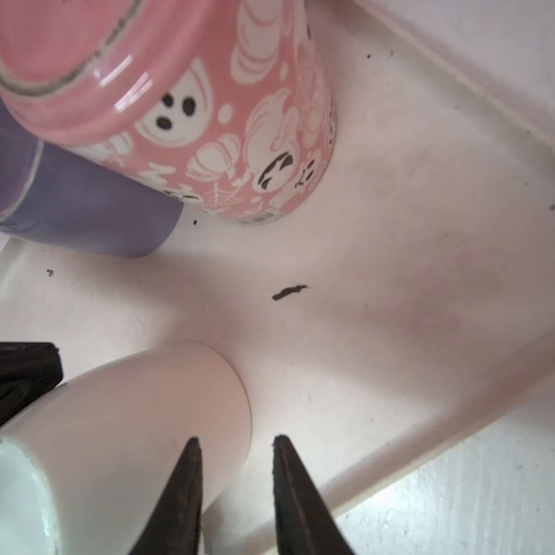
[INFO] the white mug near 70,472 horizontal side vs hand: Left.
[INFO] the tray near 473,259 in-plane fingertip correction: Right: 102 mm / up: 36 mm.
[INFO] in-hand camera vertical offset from the gripper axis to the white mug near 70,472: Down: 6 mm.
[INFO] gripper-frame offset to the pink mug near 183,91: Left: 10 mm / up: 91 mm / forward: 18 mm.
[INFO] the tray along-axis offset from fingertips: 56 mm.
